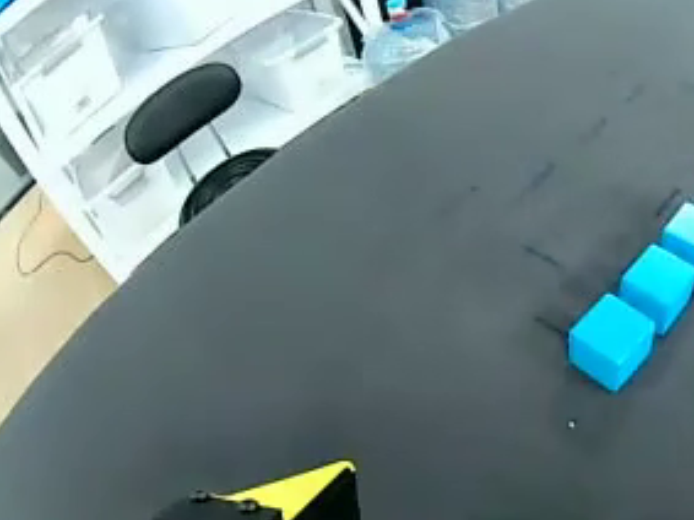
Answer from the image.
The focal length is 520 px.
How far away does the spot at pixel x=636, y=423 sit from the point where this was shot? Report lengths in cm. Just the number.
20.5
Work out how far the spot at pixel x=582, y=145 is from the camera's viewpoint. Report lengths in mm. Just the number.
341
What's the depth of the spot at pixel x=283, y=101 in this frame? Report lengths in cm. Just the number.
167.6
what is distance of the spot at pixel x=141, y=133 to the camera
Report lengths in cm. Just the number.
110.6
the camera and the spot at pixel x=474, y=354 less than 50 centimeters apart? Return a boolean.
true
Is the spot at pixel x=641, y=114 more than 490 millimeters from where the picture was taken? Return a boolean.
false
